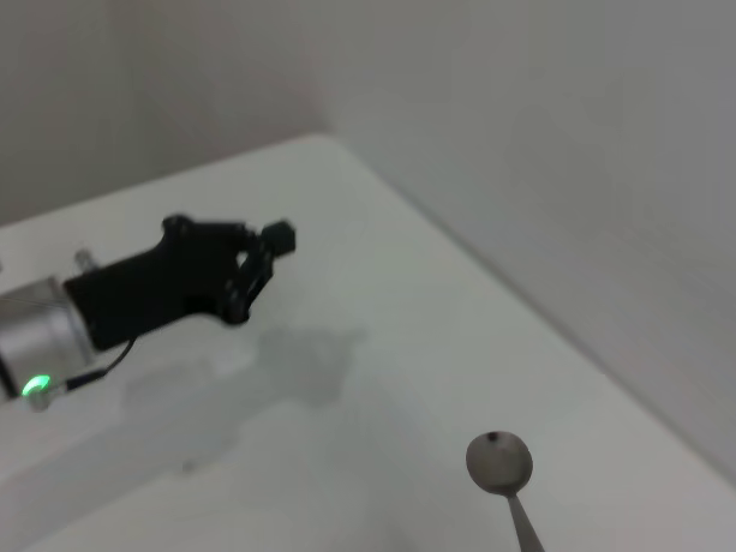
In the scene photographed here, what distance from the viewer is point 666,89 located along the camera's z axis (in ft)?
1.45

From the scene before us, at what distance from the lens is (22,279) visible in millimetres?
659

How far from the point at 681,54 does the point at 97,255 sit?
1.704 feet

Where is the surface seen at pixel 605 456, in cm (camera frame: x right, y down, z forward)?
(17.5, 13.3, 53.5)

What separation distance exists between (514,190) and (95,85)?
84.5cm

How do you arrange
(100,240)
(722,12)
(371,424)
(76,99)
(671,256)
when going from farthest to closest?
(76,99) → (100,240) → (371,424) → (671,256) → (722,12)

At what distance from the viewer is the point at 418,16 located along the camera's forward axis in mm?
627

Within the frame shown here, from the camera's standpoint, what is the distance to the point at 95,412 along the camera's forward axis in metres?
0.55

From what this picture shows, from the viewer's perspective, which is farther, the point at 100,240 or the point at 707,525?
the point at 100,240

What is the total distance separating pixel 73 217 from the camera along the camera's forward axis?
2.380 feet

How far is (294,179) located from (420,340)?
26.7 cm

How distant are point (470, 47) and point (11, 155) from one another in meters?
0.87

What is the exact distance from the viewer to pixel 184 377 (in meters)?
0.58

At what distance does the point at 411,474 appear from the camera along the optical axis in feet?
1.70

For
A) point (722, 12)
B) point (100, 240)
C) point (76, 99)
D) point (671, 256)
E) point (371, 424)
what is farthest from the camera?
point (76, 99)

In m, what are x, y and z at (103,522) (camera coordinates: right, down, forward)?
(-0.173, 0.162, 0.485)

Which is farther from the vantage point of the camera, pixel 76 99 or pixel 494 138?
pixel 76 99

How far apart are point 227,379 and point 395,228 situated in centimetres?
24.7

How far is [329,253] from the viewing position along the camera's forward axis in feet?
2.30

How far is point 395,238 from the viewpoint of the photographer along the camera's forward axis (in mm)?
724

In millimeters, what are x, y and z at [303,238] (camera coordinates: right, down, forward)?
(-64, -37, 717)
